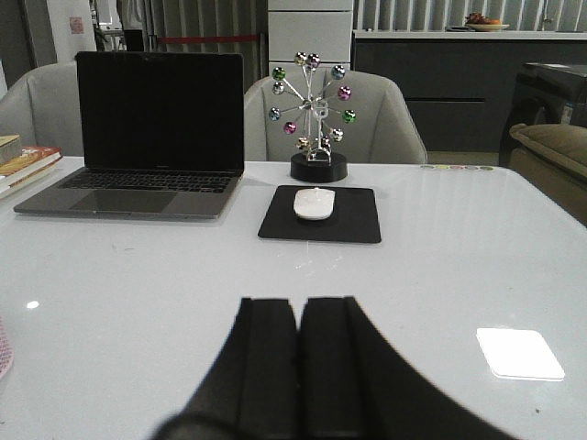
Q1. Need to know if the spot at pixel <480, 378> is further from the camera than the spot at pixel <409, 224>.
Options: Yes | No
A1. No

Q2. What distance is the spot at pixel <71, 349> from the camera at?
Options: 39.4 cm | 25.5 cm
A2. 39.4 cm

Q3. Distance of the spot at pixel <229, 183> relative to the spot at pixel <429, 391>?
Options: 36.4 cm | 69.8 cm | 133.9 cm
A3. 69.8 cm

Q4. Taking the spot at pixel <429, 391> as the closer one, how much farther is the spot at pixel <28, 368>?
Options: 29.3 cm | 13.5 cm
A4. 29.3 cm

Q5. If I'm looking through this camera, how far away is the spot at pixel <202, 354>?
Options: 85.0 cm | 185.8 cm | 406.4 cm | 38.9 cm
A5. 38.9 cm

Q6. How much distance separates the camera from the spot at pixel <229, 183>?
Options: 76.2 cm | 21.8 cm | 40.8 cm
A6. 76.2 cm

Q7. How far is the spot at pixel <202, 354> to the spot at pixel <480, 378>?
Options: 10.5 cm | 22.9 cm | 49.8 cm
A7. 22.9 cm

